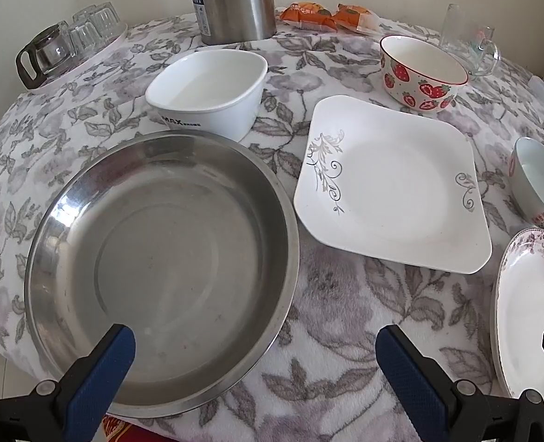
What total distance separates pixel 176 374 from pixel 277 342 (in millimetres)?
76

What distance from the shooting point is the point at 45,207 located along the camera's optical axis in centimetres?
25.1

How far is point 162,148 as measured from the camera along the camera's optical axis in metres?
0.24

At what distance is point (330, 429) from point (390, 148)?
246mm

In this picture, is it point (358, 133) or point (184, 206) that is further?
point (358, 133)

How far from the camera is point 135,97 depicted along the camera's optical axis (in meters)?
0.32

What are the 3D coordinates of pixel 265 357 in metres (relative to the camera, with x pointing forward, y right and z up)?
(0.177, -0.003, -0.091)

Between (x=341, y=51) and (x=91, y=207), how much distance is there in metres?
0.38

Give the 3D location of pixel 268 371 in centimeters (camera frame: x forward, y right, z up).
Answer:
(17.2, -0.1, -10.0)

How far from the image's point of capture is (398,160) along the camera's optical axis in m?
0.25

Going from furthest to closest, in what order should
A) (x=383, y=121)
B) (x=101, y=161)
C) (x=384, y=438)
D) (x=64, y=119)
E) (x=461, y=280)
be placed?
(x=64, y=119)
(x=383, y=121)
(x=101, y=161)
(x=461, y=280)
(x=384, y=438)

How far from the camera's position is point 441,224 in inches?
8.46

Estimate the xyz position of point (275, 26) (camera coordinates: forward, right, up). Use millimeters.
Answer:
(395, 12, 324)

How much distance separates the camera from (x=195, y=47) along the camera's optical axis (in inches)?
15.51

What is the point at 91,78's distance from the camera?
38.9 centimetres

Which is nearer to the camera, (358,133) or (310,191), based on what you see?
(310,191)

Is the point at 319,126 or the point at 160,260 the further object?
the point at 319,126

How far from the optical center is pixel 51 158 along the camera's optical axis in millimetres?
290

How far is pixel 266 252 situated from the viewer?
0.684 feet

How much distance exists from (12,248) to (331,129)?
372mm

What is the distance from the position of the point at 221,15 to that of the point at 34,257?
0.39 meters

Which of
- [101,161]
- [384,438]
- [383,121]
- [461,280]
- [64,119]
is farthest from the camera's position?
[64,119]

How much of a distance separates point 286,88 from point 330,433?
342 millimetres
